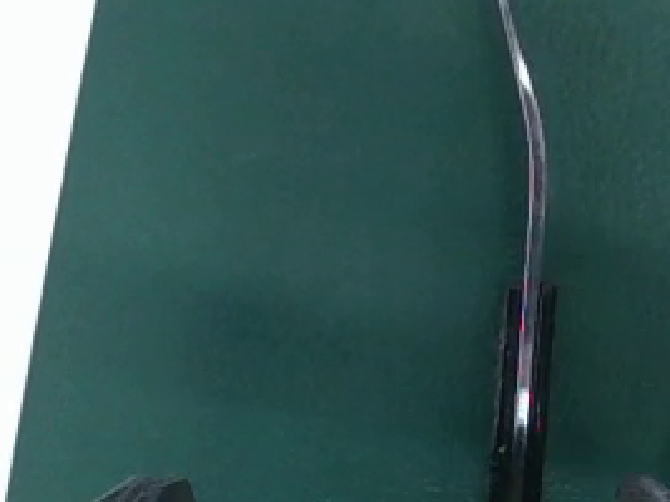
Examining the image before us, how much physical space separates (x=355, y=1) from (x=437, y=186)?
0.114 ft

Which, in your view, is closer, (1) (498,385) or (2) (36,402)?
(1) (498,385)

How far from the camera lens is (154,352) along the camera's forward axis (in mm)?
179

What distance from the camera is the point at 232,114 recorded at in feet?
0.586

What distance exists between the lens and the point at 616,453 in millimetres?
159

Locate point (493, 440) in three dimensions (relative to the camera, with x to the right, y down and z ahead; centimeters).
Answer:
(2.7, 3.2, 16.3)

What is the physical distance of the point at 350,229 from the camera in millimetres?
172

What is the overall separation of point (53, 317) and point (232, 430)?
4.0 centimetres

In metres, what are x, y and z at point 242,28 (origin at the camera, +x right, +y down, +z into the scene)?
(-0.016, -0.038, 0.179)

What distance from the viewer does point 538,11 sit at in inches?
6.58

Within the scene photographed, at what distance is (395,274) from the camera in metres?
0.170

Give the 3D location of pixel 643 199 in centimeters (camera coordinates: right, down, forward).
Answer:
(5.1, -0.8, 16.1)

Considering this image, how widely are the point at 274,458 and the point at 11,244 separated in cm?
6.3

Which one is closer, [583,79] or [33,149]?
[583,79]

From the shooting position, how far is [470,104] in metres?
0.169

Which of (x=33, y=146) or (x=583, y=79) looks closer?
(x=583, y=79)

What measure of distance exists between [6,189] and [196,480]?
0.211 ft

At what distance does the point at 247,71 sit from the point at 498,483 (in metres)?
0.083

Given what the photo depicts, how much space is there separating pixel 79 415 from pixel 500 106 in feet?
0.307

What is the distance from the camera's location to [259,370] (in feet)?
0.572

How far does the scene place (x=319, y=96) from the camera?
175 mm
